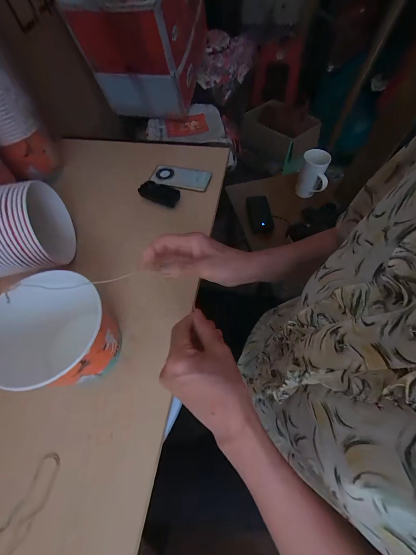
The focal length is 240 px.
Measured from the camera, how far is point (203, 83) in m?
1.189

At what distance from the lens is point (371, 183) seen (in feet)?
0.974

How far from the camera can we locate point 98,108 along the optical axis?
41.87 inches

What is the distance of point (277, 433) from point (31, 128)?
83.2 cm

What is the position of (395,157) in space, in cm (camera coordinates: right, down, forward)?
(20.7, -13.2, 26.2)

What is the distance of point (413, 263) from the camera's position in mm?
178

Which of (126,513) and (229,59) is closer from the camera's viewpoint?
(126,513)

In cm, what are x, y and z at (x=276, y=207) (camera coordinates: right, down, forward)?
(25.1, -25.9, 87.4)

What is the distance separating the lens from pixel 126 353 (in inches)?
17.02

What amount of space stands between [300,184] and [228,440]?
0.873 metres

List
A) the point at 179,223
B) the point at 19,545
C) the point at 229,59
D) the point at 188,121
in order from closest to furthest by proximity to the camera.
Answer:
the point at 19,545
the point at 179,223
the point at 188,121
the point at 229,59

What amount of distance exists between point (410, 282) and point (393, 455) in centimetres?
11.9

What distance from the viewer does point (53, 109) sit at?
41.45 inches

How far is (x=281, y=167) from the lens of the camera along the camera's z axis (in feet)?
5.287

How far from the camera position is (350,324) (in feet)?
0.704

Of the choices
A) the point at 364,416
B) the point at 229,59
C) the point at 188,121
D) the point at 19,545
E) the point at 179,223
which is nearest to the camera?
the point at 364,416

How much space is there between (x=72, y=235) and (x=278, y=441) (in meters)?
0.590

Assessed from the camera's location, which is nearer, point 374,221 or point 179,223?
point 374,221

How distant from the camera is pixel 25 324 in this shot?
34.1cm

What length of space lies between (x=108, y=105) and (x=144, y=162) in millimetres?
519

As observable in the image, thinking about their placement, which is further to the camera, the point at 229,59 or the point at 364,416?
the point at 229,59

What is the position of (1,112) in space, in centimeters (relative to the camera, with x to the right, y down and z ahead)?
(-46.2, -37.1, 53.4)

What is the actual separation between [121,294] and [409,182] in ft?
1.511
